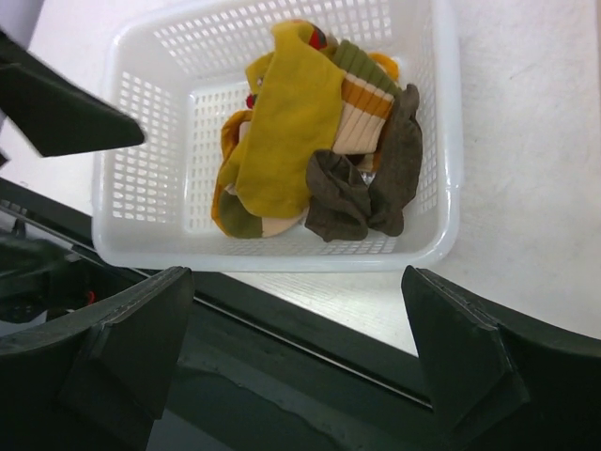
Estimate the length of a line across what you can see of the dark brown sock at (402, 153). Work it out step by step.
Physical size ≈ 12.4 cm
Edge pixels: (381, 231), (418, 96)
Apparent size = √((418 - 381)² + (231 - 96)²) = 140 px
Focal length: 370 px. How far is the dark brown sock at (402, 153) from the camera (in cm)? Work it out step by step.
Depth = focal length × physical size / apparent size = 370 × 12.4 / 140 = 32.8 cm
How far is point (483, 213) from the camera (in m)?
0.356
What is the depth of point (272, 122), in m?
0.329
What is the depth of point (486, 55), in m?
0.370
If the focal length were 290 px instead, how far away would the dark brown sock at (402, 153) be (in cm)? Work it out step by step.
Depth = focal length × physical size / apparent size = 290 × 12.4 / 140 = 25.7 cm
